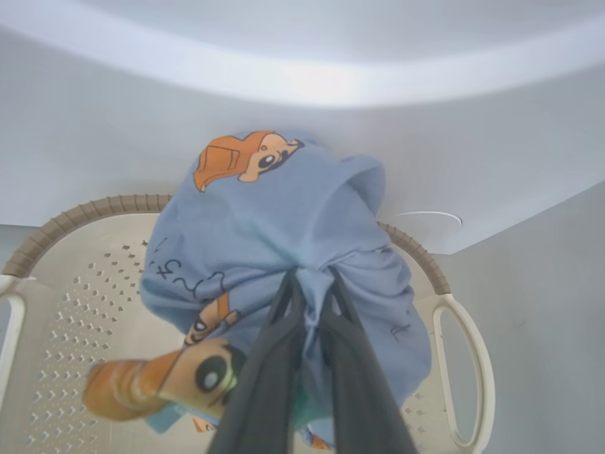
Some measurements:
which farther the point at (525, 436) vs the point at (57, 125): The point at (525, 436).
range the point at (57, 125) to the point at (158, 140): 4.7 centimeters.
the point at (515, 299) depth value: 41.6 centimeters.
